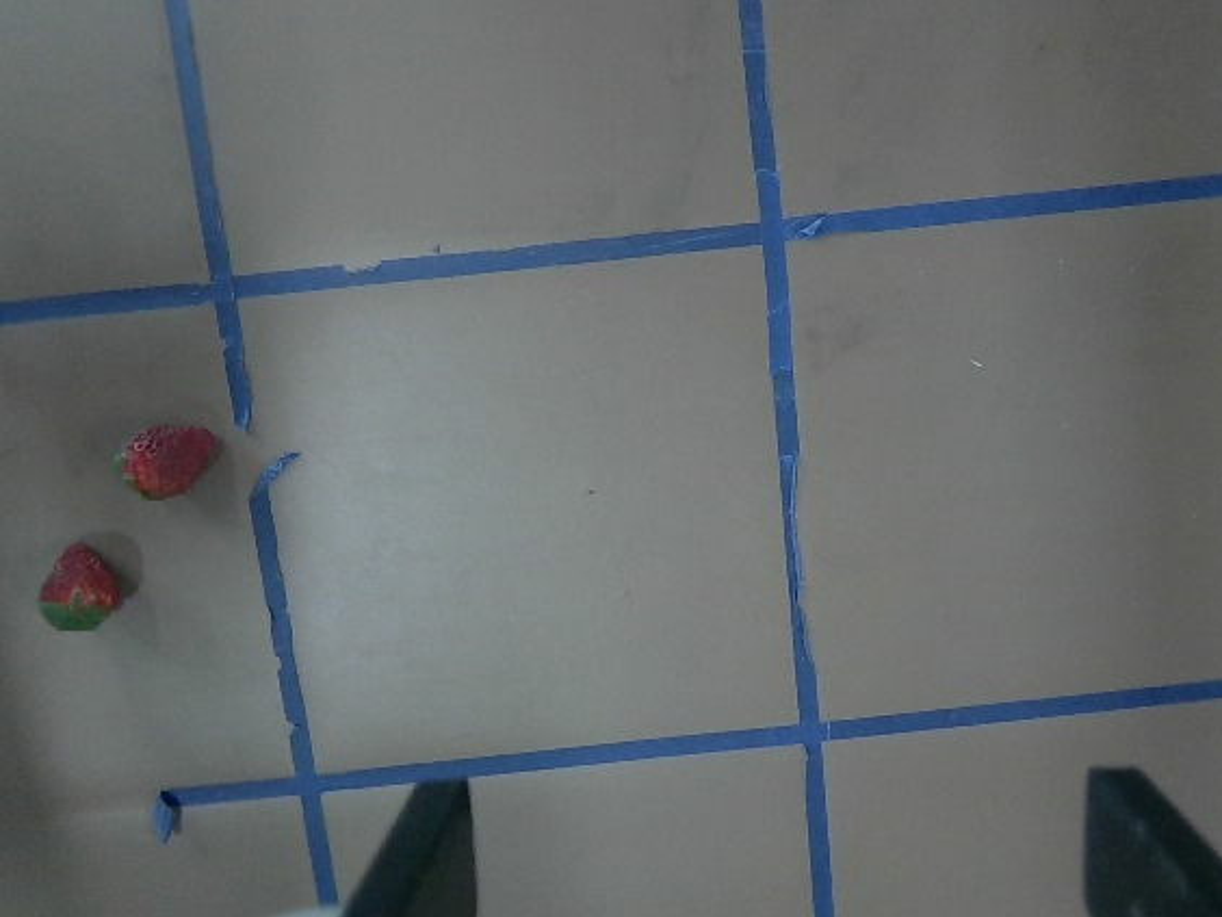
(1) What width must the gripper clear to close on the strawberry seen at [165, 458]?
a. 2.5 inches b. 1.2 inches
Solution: b.
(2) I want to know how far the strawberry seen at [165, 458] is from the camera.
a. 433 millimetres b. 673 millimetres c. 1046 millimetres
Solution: a.
